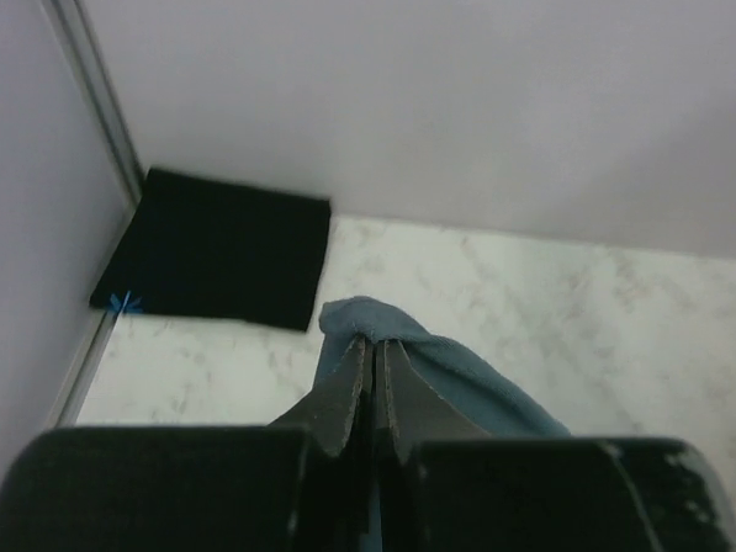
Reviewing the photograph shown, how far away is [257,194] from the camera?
73.4 cm

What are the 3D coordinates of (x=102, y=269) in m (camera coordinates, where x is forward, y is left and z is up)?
(0.684, 0.372, 0.009)

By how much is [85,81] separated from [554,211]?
671 millimetres

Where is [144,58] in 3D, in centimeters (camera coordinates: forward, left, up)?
(59.0, 27.0, 26.3)

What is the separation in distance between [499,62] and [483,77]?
0.025 metres

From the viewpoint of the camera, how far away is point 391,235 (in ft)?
2.534

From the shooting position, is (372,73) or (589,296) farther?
(589,296)

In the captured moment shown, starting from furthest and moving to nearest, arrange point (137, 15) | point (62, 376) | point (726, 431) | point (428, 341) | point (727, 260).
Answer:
point (727, 260), point (726, 431), point (62, 376), point (137, 15), point (428, 341)

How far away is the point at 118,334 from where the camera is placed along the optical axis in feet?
2.045

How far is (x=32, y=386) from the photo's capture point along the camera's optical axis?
1.827 ft

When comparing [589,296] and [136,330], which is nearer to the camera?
[136,330]

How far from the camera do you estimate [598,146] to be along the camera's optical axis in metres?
0.653

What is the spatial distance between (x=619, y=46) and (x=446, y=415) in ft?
1.989

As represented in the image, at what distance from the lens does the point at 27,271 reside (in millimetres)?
537

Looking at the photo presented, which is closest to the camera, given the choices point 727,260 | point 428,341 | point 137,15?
point 428,341

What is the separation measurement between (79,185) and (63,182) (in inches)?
1.30

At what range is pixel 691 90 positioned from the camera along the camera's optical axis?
1.900ft

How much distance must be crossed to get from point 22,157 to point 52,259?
0.126m

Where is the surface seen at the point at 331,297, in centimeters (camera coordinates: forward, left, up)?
(69.0, 5.2, -3.1)

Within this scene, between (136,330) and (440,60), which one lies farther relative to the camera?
(136,330)

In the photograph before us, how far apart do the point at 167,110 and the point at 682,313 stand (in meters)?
0.819

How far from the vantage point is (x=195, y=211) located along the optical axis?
0.714 m

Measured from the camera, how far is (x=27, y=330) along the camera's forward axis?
547 mm
